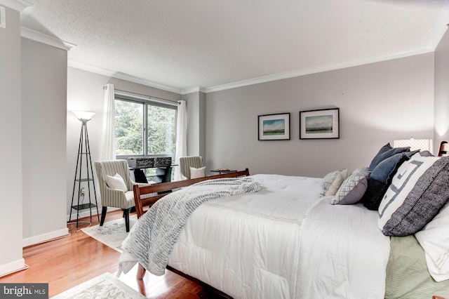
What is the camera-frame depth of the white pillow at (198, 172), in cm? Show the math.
Edge pixels: (190, 172), (204, 172)
Real span parallel to the image plane ≈ 30.3 cm
Apparent span = 204 − 190 = 14 px
Focal length ≈ 230 px
Depth = focal length × real span ÷ apparent span = 230 × 30.3 ÷ 14 = 497.8 cm
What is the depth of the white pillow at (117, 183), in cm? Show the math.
Edge pixels: (106, 175), (127, 190)
Real span parallel to the image plane ≈ 38.8 cm
Apparent span = √((127 − 106)² + (190 − 175)²) = 26 px
Depth = focal length × real span ÷ apparent span = 230 × 38.8 ÷ 26 = 343.2 cm
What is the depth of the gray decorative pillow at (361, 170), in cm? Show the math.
Edge pixels: (351, 172), (369, 172)
Real span parallel to the image plane ≈ 14.5 cm
Apparent span = 369 − 351 = 18 px
Depth = focal length × real span ÷ apparent span = 230 × 14.5 ÷ 18 = 185.3 cm
